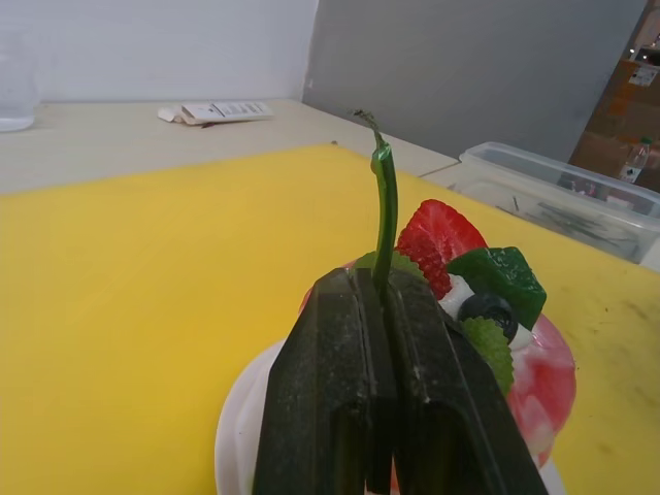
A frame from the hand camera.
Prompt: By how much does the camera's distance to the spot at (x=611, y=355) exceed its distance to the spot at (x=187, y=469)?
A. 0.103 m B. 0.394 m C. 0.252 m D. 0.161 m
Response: A

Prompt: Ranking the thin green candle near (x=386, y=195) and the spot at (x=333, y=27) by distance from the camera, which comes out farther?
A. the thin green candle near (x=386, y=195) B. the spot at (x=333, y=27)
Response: B

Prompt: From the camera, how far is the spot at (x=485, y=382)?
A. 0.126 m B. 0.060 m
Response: B

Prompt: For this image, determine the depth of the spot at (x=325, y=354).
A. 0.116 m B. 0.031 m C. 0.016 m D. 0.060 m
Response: D

